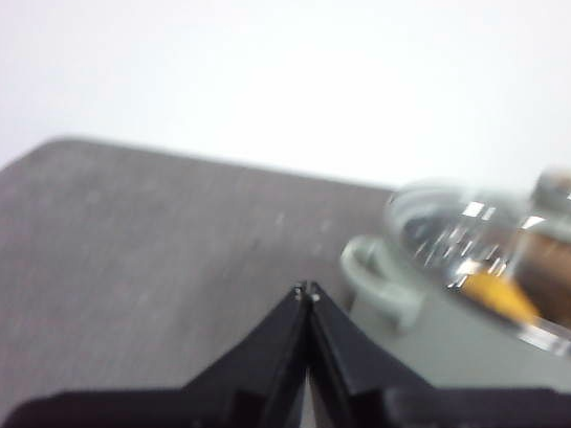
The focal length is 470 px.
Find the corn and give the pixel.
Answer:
[492,294]

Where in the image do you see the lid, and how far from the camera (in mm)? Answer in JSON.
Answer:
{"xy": [488, 237], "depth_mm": 438}

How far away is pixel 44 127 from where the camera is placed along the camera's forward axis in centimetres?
78.3

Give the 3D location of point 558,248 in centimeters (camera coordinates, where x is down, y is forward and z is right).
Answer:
(2.5, 33.7, 19.7)

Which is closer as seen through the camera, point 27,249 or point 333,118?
point 27,249

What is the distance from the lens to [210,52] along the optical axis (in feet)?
2.452

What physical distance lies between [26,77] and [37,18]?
9.2 cm

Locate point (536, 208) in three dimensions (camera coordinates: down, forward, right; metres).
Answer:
(-0.004, 0.335, 0.180)

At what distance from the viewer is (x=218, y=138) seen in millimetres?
809

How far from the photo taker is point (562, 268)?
1.304 feet

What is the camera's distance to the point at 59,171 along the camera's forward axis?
27.31 inches

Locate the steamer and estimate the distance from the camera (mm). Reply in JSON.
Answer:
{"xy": [455, 328], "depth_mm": 278}

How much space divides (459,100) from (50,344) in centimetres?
68.3

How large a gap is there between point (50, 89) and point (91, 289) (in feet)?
1.458

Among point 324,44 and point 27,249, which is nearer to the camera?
point 27,249

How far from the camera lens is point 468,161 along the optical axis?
832mm

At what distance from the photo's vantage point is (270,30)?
0.734 m

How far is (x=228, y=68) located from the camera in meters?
0.758

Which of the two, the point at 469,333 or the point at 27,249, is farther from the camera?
the point at 27,249

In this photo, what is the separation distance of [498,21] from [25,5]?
71.0cm
